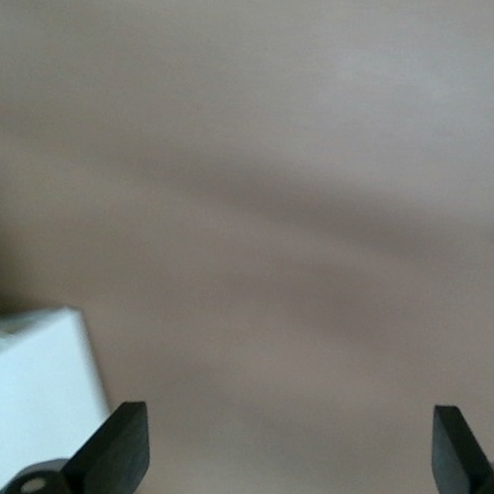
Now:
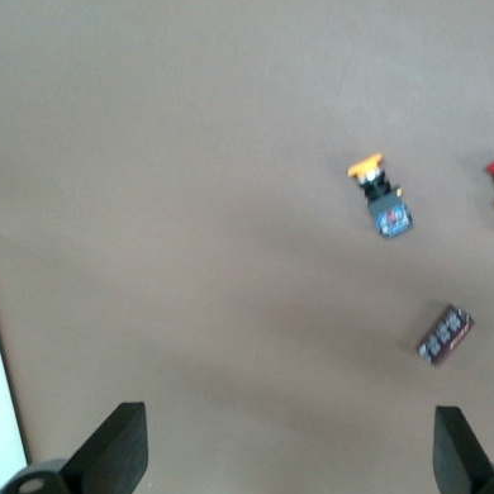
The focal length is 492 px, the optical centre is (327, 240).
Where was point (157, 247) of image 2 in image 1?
[296, 334]
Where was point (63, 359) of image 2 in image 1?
[185, 457]
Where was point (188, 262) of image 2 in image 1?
[332, 350]
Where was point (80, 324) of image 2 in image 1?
[204, 420]
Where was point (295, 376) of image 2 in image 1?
hidden
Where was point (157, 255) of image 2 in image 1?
[296, 343]
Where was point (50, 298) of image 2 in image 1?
[168, 393]
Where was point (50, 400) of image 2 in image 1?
out of view
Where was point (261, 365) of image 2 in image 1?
[416, 456]
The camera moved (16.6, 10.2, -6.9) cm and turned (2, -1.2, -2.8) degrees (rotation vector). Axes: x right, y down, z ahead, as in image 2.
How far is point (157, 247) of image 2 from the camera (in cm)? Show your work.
Same point in image 1: (296, 334)
Lens distortion: small
Corrected for the turn = (296, 334) rotated by (-2, 1.2, 2.8) degrees = (301, 350)
Parallax in x = 301 − 157 = 144 px
Pixels from centre = 301 − 327 = -26 px
Depth = (focal length × move right − pixels from centre × move ahead) ÷ parallax = (492 × 16.6 − (-26) × (-6.9)) ÷ 144 = (8167.2 − 179.4) ÷ 144 = 7987.8 ÷ 144 = 55.5 cm
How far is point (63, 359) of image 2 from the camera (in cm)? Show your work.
Same point in image 1: (185, 457)
Lens distortion: small
Corrected for the turn = (185, 457) rotated by (-2, 1.2, 2.8) degrees = (183, 469)
Parallax in x = 183 − 63 = 120 px
Pixels from centre = 183 − 327 = -144 px
Depth = (focal length × move right − pixels from centre × move ahead) ÷ parallax = (492 × 16.6 − (-144) × (-6.9)) ÷ 120 = (8167.2 − 993.6) ÷ 120 = 7173.6 ÷ 120 = 59.8 cm
